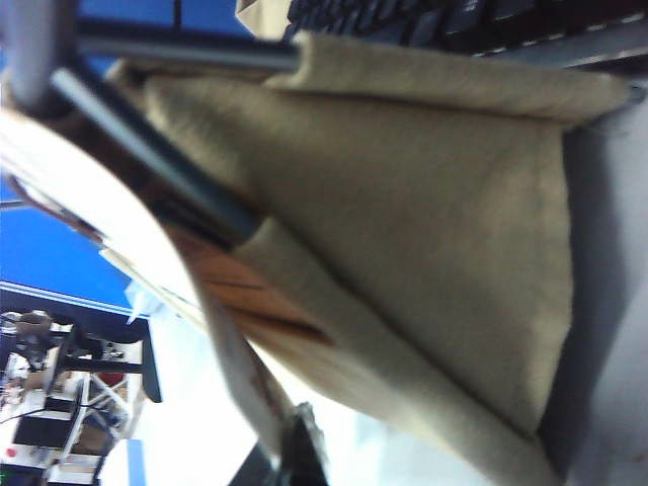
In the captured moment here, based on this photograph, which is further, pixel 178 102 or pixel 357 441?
pixel 357 441

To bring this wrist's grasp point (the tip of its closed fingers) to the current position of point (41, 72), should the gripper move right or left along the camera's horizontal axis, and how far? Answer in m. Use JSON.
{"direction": "left", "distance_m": 0.034}

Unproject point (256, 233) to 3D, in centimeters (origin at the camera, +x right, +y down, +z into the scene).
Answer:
(-1.3, -0.2, 8.4)

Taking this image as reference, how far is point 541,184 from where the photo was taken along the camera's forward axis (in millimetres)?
129

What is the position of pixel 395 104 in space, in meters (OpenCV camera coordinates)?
(0.015, -0.032, 0.107)

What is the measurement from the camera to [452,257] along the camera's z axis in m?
0.115

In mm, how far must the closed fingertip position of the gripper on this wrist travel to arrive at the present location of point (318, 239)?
38

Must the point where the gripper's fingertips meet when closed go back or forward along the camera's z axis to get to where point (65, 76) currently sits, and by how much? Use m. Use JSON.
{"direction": "back", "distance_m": 0.027}

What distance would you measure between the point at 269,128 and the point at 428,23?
0.125 meters

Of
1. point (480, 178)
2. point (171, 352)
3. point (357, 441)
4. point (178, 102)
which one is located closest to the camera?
point (178, 102)

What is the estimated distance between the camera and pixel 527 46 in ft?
0.482

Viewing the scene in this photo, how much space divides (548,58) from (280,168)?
0.320ft

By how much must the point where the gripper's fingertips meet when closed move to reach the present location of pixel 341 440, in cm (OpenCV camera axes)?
(1.5, 5.7, 12.1)

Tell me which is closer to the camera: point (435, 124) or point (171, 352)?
point (435, 124)

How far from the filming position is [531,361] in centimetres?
12.4

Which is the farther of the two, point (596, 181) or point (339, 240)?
point (596, 181)

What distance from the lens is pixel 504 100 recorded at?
0.380ft

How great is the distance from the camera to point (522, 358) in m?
0.124

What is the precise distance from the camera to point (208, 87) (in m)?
0.089

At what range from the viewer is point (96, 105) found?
0.070m

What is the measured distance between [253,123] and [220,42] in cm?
1.7

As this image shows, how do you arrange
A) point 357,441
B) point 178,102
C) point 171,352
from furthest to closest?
1. point 171,352
2. point 357,441
3. point 178,102

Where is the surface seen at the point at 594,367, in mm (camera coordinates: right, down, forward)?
(74, 35, 130)

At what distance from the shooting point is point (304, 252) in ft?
0.304

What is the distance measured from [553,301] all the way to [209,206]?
98 mm

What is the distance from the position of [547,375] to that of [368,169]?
0.247ft

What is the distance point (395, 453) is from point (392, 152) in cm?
13.3
